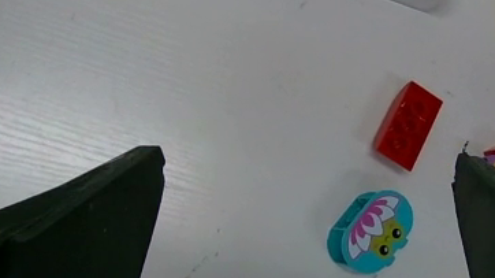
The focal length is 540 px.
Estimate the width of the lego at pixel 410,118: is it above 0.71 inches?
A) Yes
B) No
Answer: A)
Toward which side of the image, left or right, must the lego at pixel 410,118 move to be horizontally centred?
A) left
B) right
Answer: A)
